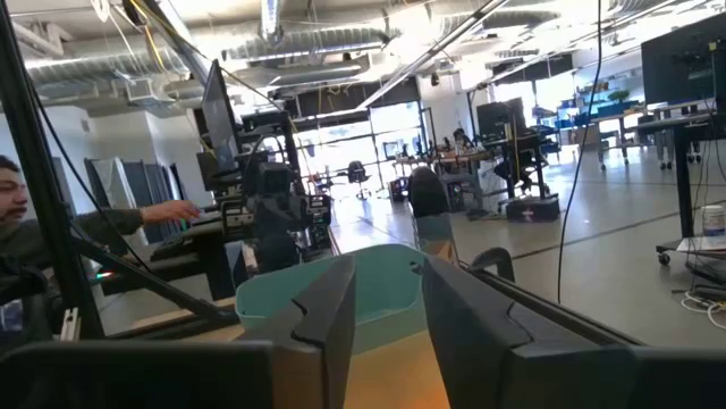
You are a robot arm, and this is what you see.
The picture puts the spot at (152,133) at a depth of 5.25 m.
Relative to the camera, the spot at (676,268) sits at a depth of 2.35 m.
The distance from the camera to the spot at (517,172) is 4.07 m.
Behind the spot at (708,256), at a greater camera distance, sits the spot at (170,150), by 3.15 m.
From where the picture was taken, the spot at (101,172) is about 4.37 m away.
Measured from the camera, the spot at (515,72) is 5.39 m away.
The spot at (515,72) and the spot at (708,256) sit about 3.92 m from each other.
